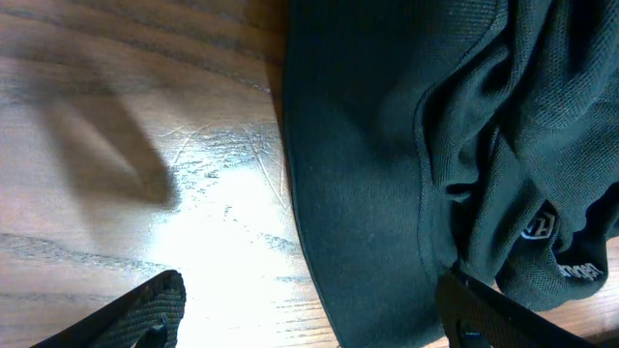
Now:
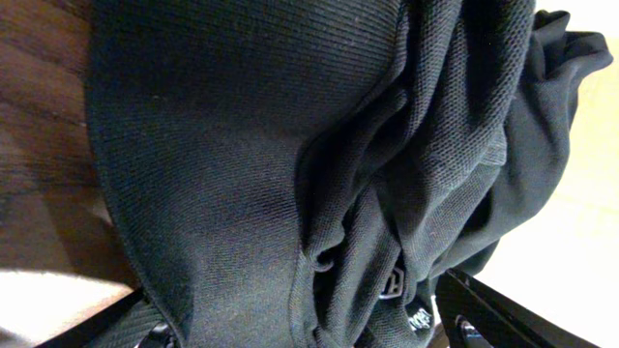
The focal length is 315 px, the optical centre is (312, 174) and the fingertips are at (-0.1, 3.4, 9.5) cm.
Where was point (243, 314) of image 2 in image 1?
[378, 238]
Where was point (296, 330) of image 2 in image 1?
[427, 261]
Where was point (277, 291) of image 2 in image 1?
[406, 221]
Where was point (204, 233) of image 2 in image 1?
[345, 171]
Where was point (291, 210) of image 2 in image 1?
[411, 151]
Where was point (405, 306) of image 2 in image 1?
[554, 249]
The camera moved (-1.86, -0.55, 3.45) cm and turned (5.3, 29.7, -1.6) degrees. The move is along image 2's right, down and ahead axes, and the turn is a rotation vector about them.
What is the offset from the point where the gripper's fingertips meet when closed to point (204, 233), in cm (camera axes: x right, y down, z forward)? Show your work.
Same point in image 1: (345, 171)
Lens distortion: small
With the camera's turn undone = (345, 171) rotated by (-5.3, -29.7, 1.6) degrees = (173, 200)
Parallax in y = 200 - 233 = -33 px
Pixels from centre = 200 - 174 = 26 px
Depth = (focal length · move down - pixels from centre · move ahead) / parallax = (315 · (-0.55) - 26 · 3.45) / (-33) = (-173.25 - 89.7) / (-33) = -262.95 / (-33) = 8.0 cm
Right of the camera = (x - centre x) · depth / focal length = (204 - 312) · 8.0 / 315 = -2.7 cm
Down from the camera = (y - centre y) · depth / focal length = (233 - 174) · 8.0 / 315 = 1.5 cm
From the fingertips = (right, down, depth) - fingertips = (-2.7, 1.5, 8.0) - (-0.1, 3.4, 9.5) = (-2.6, -1.9, -1.5) cm
Between the fingers? no
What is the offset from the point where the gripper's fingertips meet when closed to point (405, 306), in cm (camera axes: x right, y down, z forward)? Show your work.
Same point in image 1: (554, 249)
Lens distortion: small
With the camera's turn undone = (554, 249) rotated by (-5.3, -29.7, 1.6) degrees = (356, 266)
Parallax in x = 356 - 405 = -49 px
Pixels from centre = 356 - 312 = 44 px
Depth = (focal length · move right - pixels from centre · move ahead) / parallax = (315 · (-1.86) - 44 · 3.45) / (-49) = (-585.9 - 151.8) / (-49) = -737.7 / (-49) = 15.1 cm
Right of the camera = (x - centre x) · depth / focal length = (405 - 312) · 15.1 / 315 = 4.5 cm
Down from the camera = (y - centre y) · depth / focal length = (306 - 174) · 15.1 / 315 = 6.3 cm
From the fingertips = (right, down, depth) - fingertips = (4.5, 6.3, 15.1) - (-0.1, 3.4, 9.5) = (4.6, 2.9, 5.6) cm
Between the fingers? no
